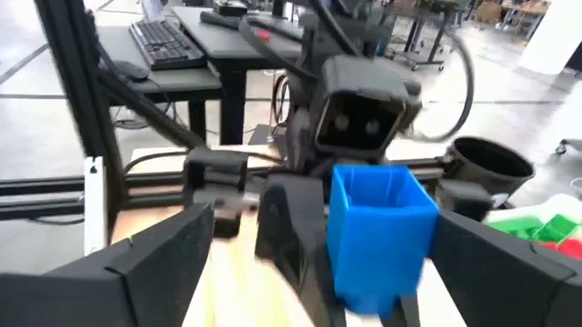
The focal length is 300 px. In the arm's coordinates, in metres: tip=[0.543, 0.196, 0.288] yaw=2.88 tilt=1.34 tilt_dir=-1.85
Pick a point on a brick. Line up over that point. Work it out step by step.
Brick: pixel (380, 225)
Where the gripper would land: (307, 274)
Error right in the picture ≈ 0.020 m
Error up in the picture ≈ -0.007 m, ignoring height (the point only appears above the landing spot because of the viewpoint)
Picture right, in the arm's axes = (cos(yaw), sin(yaw)) = (cos(2.88), sin(2.88)) = (-0.966, 0.259)
Picture up, in the arm's axes = (-sin(yaw), cos(yaw)) = (-0.259, -0.966)
Move = error right × picture right + error up × picture up = 0.020 × (-0.966, 0.259) + (-0.007) × (-0.259, -0.966) = (-0.018, 0.012) m
Target = tip + move = (0.543, 0.196) + (-0.018, 0.012) = (0.525, 0.208) m
Length of the move = √((-0.018)² + 0.012²) = 0.022 m
Lined up to begin with (within 0.02 m)? 0.022 ≥ 0.02, so no
